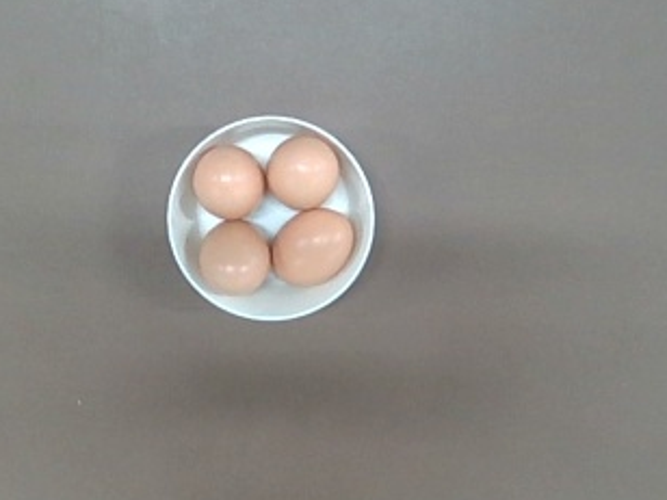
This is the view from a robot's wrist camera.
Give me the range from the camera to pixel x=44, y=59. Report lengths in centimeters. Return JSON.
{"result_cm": 50.5}
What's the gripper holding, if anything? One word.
Nothing
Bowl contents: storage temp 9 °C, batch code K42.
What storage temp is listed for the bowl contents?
9 °C
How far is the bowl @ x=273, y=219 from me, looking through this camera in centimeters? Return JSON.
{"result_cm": 50.7}
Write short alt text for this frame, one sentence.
Four brown eggs sit in a round white bowl on a plain grey-brown surface.
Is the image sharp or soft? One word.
Soft
